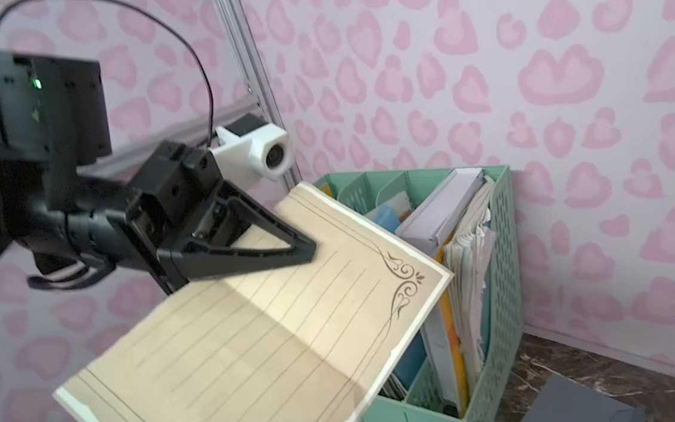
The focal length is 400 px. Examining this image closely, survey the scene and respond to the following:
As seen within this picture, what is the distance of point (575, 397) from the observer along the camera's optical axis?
1.592ft

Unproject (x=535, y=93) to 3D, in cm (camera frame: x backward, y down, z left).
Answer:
(-50.4, -14.2, -26.0)

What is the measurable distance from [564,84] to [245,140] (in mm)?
402

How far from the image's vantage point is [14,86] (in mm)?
269

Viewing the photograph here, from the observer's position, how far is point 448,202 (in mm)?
498

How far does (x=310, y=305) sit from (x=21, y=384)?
67.9 cm

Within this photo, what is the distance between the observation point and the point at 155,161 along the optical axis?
0.901ft

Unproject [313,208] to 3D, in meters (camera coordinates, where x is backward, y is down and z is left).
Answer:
(-0.292, 0.000, 0.015)

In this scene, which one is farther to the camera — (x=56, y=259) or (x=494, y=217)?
(x=494, y=217)

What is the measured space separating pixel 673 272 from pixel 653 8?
295 millimetres

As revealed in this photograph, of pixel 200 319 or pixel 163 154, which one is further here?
pixel 163 154

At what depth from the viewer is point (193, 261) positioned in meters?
0.259

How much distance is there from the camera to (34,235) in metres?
0.290

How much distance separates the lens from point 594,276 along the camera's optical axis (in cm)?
53.1

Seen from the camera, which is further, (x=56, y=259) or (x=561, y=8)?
(x=561, y=8)

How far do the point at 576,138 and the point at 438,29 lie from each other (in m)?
0.236

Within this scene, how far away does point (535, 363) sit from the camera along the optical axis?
0.555m
